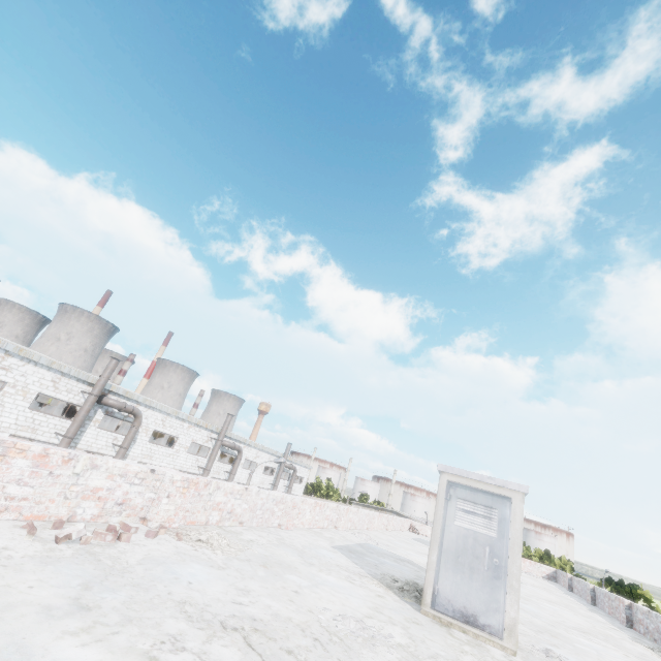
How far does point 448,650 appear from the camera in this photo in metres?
4.18

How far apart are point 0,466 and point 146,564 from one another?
1936 mm

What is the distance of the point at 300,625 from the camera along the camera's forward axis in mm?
3518

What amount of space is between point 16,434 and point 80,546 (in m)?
22.2

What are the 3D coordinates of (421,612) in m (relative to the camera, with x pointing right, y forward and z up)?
(1.47, 5.33, -4.56)

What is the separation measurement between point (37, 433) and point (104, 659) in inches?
970

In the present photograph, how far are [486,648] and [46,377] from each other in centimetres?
2510

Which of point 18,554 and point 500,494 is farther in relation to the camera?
point 500,494

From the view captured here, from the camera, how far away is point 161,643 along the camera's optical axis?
2.47 m

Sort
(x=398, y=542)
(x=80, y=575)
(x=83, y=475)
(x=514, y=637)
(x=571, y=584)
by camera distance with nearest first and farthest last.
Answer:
(x=80, y=575) → (x=83, y=475) → (x=514, y=637) → (x=398, y=542) → (x=571, y=584)

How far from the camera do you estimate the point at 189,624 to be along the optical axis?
2.85 m

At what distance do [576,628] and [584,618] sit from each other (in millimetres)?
3249

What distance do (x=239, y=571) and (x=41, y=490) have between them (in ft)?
8.82

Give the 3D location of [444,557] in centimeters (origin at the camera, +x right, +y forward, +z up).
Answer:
(193, 559, -384)

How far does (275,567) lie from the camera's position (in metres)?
5.26

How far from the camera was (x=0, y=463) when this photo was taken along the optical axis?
3643 millimetres

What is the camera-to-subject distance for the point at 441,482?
6.12 m

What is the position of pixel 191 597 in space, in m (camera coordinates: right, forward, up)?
(-1.41, 3.35, -2.70)

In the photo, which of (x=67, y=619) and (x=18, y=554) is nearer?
(x=67, y=619)

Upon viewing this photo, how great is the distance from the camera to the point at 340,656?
314cm

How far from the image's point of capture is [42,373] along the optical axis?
20078 mm

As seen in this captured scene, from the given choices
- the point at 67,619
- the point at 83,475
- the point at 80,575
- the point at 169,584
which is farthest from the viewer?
the point at 83,475

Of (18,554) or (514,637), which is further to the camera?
(514,637)
